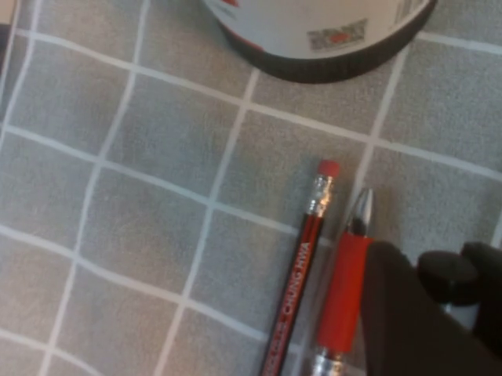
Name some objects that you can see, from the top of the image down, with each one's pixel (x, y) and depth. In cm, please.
1. white cylindrical container: [311, 41], 13.5 cm
2. red pen: [276, 350], 17.2 cm

